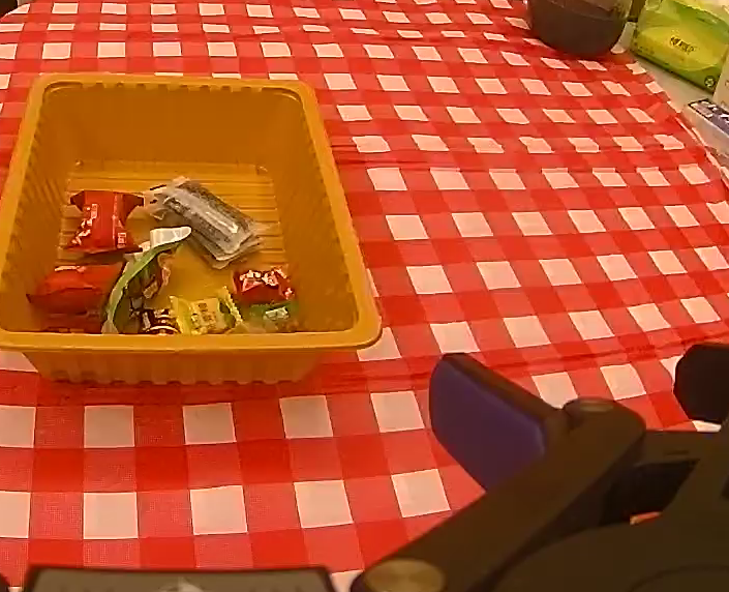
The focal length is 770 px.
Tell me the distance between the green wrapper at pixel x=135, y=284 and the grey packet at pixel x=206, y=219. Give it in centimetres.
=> 8.1 centimetres
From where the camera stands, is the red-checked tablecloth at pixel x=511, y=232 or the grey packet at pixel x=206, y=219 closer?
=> the grey packet
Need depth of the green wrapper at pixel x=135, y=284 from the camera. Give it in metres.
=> 0.450 metres
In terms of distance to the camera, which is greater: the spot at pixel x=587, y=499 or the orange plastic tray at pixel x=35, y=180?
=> the orange plastic tray at pixel x=35, y=180
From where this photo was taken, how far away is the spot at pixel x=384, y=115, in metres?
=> 0.692 metres
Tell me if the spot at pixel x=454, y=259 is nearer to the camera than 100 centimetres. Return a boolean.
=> true
